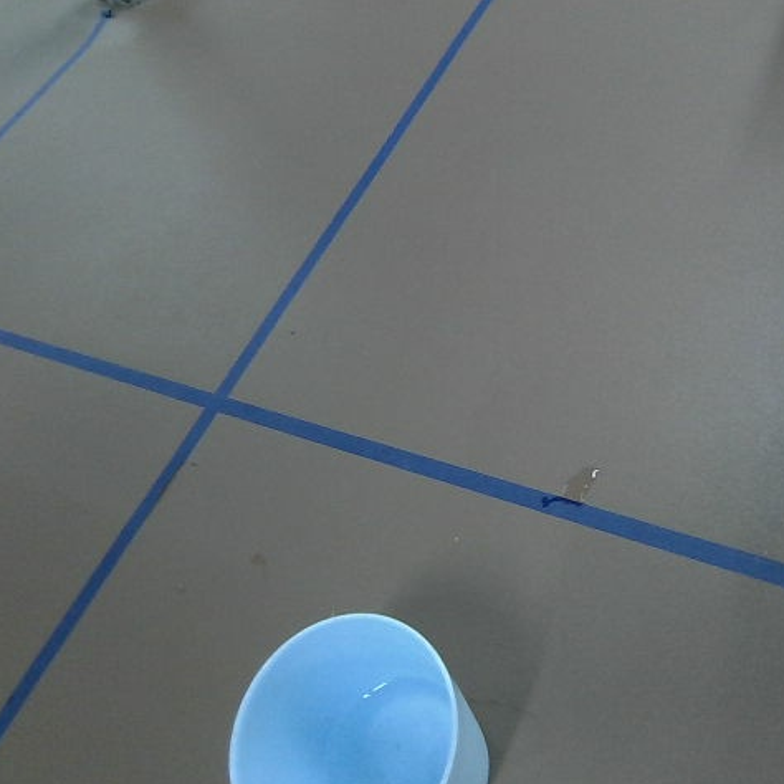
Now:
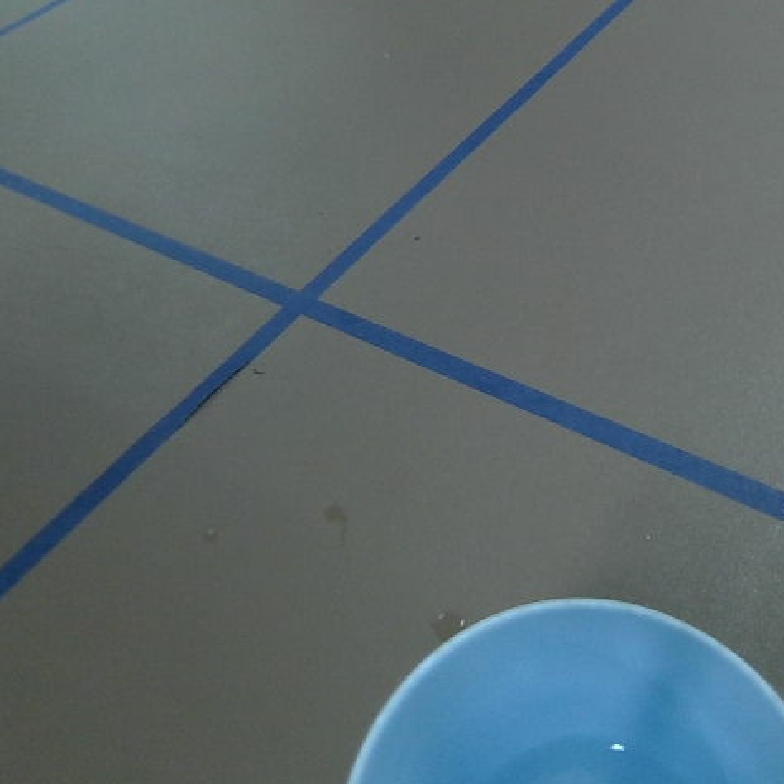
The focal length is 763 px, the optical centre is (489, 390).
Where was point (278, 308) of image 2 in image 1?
[201, 410]
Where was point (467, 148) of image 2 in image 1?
[325, 241]
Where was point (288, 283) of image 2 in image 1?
[205, 387]
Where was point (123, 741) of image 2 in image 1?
[146, 734]
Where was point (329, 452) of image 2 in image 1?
[249, 517]
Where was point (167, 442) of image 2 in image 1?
[141, 529]
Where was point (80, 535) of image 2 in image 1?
[96, 606]
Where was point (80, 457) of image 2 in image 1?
[85, 551]
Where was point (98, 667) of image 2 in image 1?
[123, 691]
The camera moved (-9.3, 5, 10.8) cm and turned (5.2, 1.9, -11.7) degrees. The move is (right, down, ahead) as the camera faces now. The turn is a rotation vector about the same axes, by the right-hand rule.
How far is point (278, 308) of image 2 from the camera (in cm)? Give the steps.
Match in image 1: (201, 410)
Lens distortion: small
Corrected for the turn = (201, 410) rotated by (-5.2, -1.9, 11.7) degrees = (166, 417)
Disparity in x = 166 − 278 = -112 px
Pixels from centre = 166 − 489 = -323 px
Depth = (focal length × move right − pixels from centre × move ahead) / disparity = (763 × (-9.3) − (-323) × 10.8) / (-112) = (-7095.9 − (-3488.4)) / (-112) = -3607.5 / (-112) = 32.2 cm
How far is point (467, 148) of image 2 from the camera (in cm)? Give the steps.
Match in image 1: (325, 241)
Lens distortion: small
Corrected for the turn = (325, 241) rotated by (-5.2, -1.9, 11.7) degrees = (328, 278)
Disparity in x = 328 − 467 = -139 px
Pixels from centre = 328 − 489 = -161 px
Depth = (focal length × move right − pixels from centre × move ahead) / disparity = (763 × (-9.3) − (-161) × 10.8) / (-139) = (-7095.9 − (-1738.8)) / (-139) = -5357.1 / (-139) = 38.5 cm
